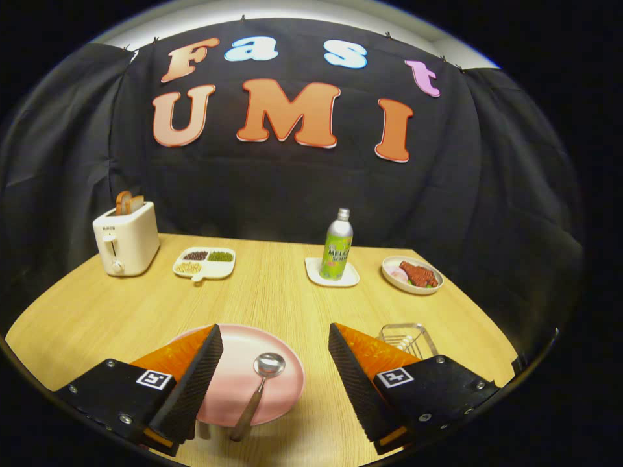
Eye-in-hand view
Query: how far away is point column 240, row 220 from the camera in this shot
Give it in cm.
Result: About 77.2cm
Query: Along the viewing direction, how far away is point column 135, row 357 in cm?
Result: About 18.0cm
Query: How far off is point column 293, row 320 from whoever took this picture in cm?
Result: About 36.1cm
